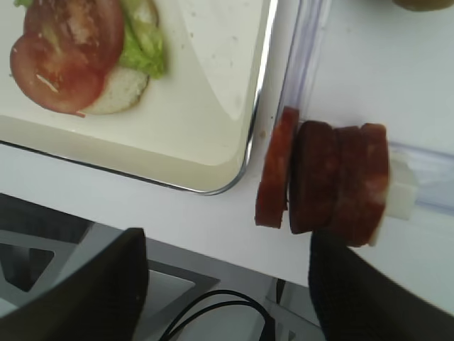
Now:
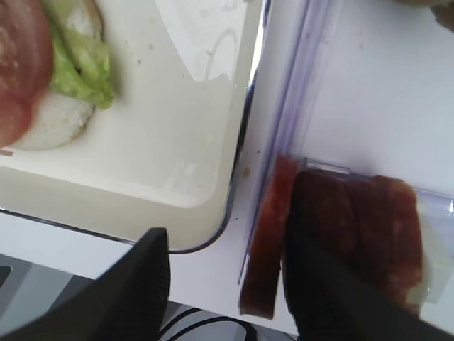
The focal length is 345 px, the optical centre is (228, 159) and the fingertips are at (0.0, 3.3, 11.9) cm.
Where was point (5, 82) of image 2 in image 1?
[87, 58]
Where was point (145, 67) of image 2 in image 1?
[187, 51]
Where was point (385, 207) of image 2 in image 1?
[362, 138]
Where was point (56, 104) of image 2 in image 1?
[121, 76]
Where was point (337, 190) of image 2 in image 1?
[327, 130]
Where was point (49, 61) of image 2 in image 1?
[120, 41]
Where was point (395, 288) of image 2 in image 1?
[367, 191]
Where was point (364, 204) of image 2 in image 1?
[347, 137]
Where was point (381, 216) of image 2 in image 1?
[359, 143]
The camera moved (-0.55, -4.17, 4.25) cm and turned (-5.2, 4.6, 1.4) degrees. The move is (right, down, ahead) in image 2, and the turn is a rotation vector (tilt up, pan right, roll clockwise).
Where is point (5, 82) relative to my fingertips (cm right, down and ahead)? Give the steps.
Same point in image 1: (87, 58)
Lens distortion: small
With the camera's turn undone = (87, 58) rotated by (5.2, -4.6, -1.4) degrees = (45, 22)
Parallax in y = 22 - 82 = -60 px
Pixels from centre = 22 - 159 = -137 px
Depth = (focal length * move down - pixels from centre * move ahead) / parallax = (345 * (-4.17) - (-137) * 4.25) / (-60) = (-1438.65 - (-582.25)) / (-60) = -856.4 / (-60) = 14.3 cm
Right of the camera = (x - centre x) * depth / focal length = (5 - 228) * 14.3 / 345 = -9.2 cm
Down from the camera = (y - centre y) * depth / focal length = (82 - 159) * 14.3 / 345 = -3.2 cm
From the fingertips = (right, down, depth) - fingertips = (-9.2, -3.2, 14.3) - (0.0, 3.3, 11.9) = (-9.2, -6.5, 2.4) cm
Between the fingers? no
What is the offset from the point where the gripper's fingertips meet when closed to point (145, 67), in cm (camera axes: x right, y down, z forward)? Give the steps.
Same point in image 1: (187, 51)
Lens distortion: small
With the camera's turn undone = (187, 51) rotated by (5.2, -4.6, -1.4) degrees = (154, 15)
Parallax in y = 15 - 67 = -52 px
Pixels from centre = 15 - 159 = -144 px
Depth = (focal length * move down - pixels from centre * move ahead) / parallax = (345 * (-4.17) - (-144) * 4.25) / (-52) = (-1438.65 - (-612)) / (-52) = -826.65 / (-52) = 15.9 cm
Right of the camera = (x - centre x) * depth / focal length = (145 - 228) * 15.9 / 345 = -3.8 cm
Down from the camera = (y - centre y) * depth / focal length = (67 - 159) * 15.9 / 345 = -4.2 cm
From the fingertips = (right, down, depth) - fingertips = (-3.8, -4.2, 15.9) - (0.0, 3.3, 11.9) = (-3.8, -7.5, 4.0) cm
Between the fingers? no
